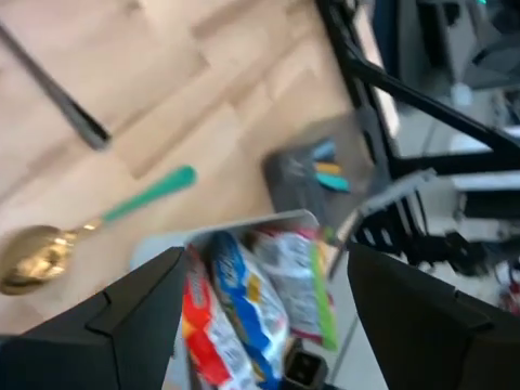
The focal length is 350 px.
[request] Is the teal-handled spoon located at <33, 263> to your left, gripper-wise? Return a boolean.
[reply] True
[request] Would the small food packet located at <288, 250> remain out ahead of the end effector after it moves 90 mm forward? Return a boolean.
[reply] True
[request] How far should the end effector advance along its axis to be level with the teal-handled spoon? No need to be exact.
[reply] 106 mm
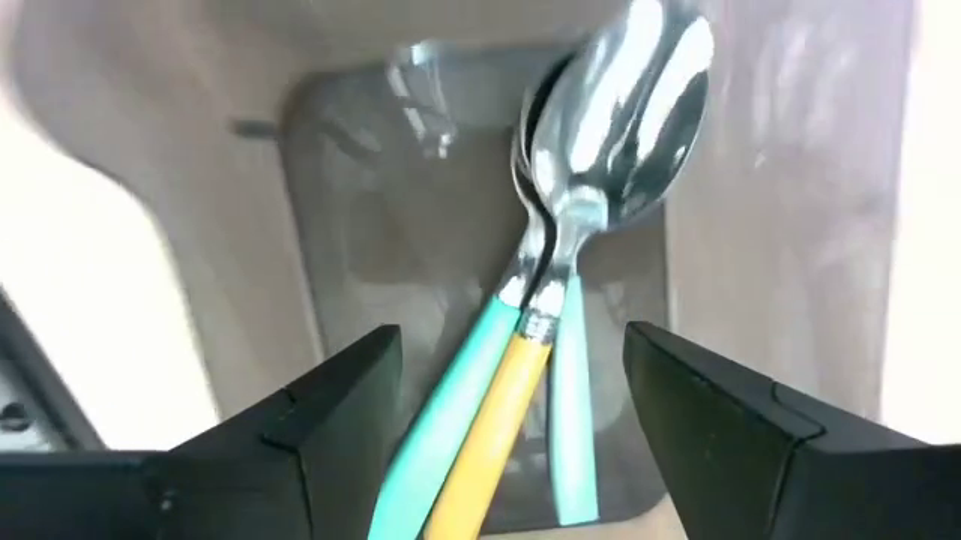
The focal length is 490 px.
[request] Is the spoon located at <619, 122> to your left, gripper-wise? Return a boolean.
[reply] False
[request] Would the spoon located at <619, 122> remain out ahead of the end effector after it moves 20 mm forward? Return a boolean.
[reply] True
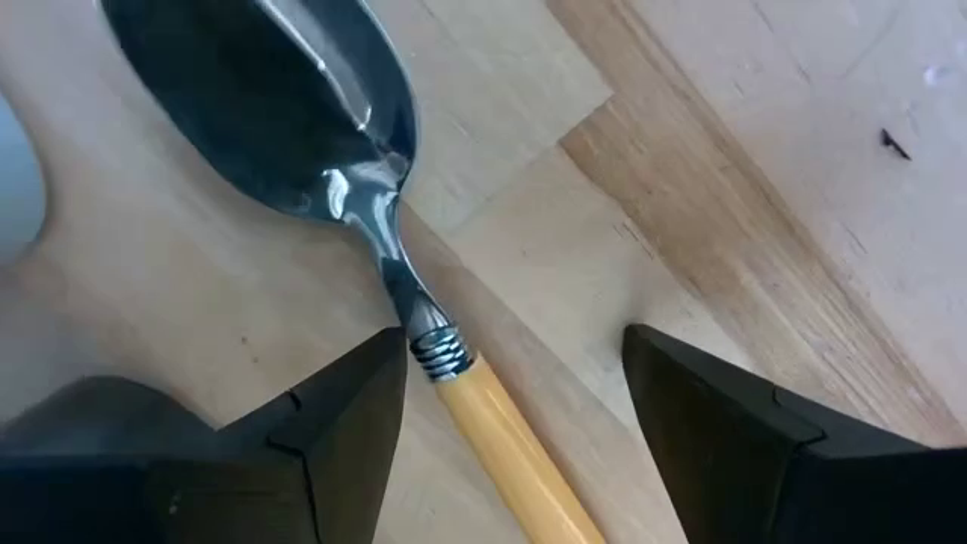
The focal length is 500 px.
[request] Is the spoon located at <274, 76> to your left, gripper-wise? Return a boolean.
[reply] True
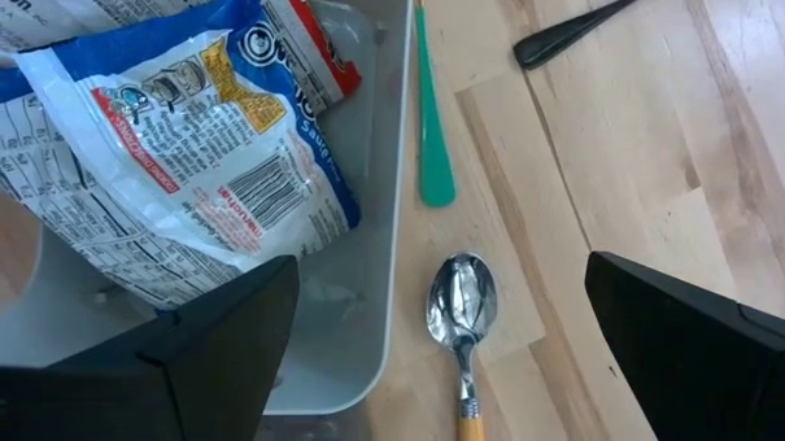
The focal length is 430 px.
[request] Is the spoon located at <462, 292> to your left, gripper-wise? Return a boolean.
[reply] False
